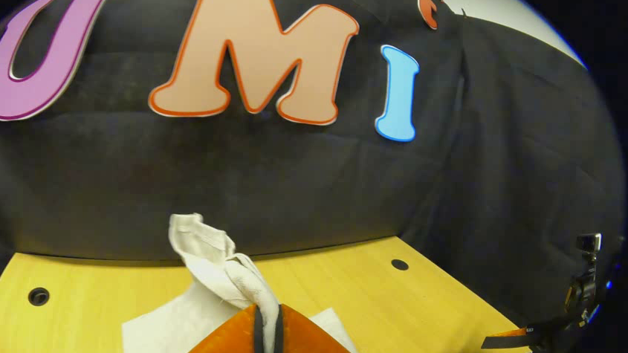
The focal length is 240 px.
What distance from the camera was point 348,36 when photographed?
40.5cm

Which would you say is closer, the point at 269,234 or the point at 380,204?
the point at 269,234

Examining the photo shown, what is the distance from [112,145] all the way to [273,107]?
0.848ft

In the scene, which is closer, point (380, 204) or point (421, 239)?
point (380, 204)

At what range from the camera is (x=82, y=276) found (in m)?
0.244

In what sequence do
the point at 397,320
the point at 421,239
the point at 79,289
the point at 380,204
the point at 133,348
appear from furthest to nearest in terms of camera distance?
1. the point at 421,239
2. the point at 380,204
3. the point at 397,320
4. the point at 79,289
5. the point at 133,348

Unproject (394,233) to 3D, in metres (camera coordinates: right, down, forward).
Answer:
(0.279, 0.210, 0.757)

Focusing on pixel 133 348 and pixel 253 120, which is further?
pixel 253 120

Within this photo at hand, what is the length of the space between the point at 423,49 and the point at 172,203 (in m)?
0.771

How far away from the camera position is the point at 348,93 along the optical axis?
0.455 m

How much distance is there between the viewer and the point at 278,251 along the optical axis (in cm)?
50.6

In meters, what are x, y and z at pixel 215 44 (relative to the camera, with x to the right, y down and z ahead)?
(-0.127, -0.221, 0.272)

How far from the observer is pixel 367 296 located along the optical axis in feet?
1.435

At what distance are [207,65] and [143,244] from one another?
36.1 cm

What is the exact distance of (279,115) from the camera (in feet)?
1.268

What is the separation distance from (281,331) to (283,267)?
1.344 ft

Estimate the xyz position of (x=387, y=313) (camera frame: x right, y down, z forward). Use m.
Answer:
(0.166, 0.305, 0.396)

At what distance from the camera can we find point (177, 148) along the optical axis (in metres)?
0.308

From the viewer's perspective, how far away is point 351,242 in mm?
644

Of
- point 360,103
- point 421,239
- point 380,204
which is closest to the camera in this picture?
point 360,103

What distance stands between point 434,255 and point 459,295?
42.2 cm

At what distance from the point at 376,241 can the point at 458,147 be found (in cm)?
54.8

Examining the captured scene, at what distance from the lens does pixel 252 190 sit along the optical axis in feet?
1.348
